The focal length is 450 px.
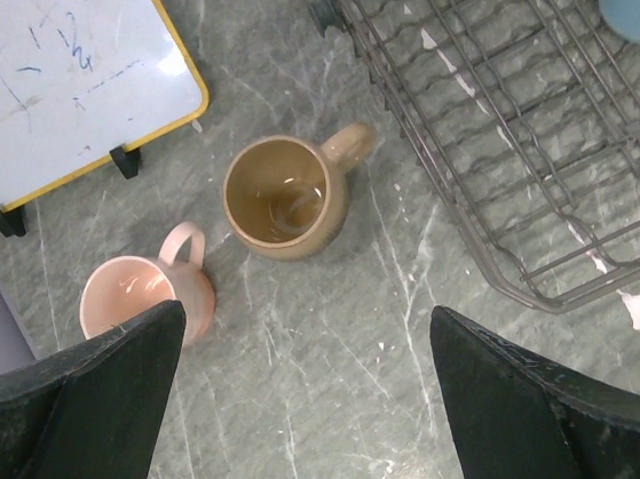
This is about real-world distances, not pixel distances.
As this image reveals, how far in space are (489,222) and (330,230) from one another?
15.0 centimetres

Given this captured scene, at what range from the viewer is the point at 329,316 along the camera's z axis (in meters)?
0.414

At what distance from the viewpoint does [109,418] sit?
97mm

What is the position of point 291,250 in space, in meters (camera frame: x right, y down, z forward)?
(-0.022, 0.009, 0.340)

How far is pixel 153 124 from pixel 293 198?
0.150m

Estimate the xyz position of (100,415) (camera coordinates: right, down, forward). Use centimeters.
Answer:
(-4.7, 3.8, 9.2)

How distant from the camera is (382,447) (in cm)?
39.8

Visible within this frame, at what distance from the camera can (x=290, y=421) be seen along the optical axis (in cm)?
41.3

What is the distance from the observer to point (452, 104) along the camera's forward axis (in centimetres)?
40.8

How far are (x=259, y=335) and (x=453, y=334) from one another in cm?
31.5

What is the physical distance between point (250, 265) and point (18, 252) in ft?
0.860

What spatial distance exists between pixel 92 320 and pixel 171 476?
18.4 cm

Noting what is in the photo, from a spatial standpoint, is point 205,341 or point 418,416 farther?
point 205,341

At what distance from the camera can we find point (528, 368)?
0.096 m

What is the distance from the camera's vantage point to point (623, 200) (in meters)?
0.380

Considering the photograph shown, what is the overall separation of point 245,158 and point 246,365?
0.198 m

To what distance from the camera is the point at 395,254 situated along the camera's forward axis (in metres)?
0.408

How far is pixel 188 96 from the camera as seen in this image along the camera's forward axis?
0.414 m

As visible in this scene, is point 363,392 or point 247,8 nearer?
point 363,392

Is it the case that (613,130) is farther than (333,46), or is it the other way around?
(333,46)

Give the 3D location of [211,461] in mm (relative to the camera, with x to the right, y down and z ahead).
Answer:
(-106, 216, 423)
